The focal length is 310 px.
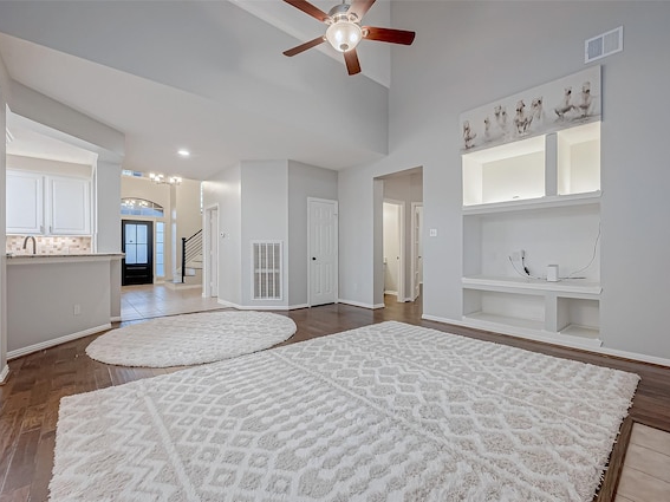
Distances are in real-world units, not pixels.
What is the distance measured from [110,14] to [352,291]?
515 centimetres

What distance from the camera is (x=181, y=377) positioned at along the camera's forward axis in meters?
2.65

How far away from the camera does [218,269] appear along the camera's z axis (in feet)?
22.8

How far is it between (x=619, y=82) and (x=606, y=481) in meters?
3.74

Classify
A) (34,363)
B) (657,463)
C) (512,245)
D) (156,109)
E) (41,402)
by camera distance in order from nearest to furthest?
1. (657,463)
2. (41,402)
3. (34,363)
4. (156,109)
5. (512,245)

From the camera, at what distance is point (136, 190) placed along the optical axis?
9792 mm

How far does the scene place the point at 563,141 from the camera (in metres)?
3.74

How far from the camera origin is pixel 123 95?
3452 millimetres

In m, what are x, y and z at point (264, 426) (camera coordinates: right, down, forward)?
(-0.42, 1.05, 1.90)

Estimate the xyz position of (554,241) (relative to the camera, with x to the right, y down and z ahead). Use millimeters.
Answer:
(2905, -124, 4083)

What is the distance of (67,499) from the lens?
1.38 metres

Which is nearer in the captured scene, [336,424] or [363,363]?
[336,424]

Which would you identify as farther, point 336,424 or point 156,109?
point 156,109

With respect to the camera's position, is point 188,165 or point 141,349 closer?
point 141,349

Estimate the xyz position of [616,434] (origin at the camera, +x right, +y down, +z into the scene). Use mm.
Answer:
(1644, 1070, 1797)

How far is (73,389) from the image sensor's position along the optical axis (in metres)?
2.55

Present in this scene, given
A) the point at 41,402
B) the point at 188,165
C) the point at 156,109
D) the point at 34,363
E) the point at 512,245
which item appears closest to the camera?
the point at 41,402

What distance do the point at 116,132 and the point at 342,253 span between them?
165 inches

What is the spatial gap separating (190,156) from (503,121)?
4.99 metres

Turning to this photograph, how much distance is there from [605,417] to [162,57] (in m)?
4.79

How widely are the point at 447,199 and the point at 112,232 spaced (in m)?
5.03

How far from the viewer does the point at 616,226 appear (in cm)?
323

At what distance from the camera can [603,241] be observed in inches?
130
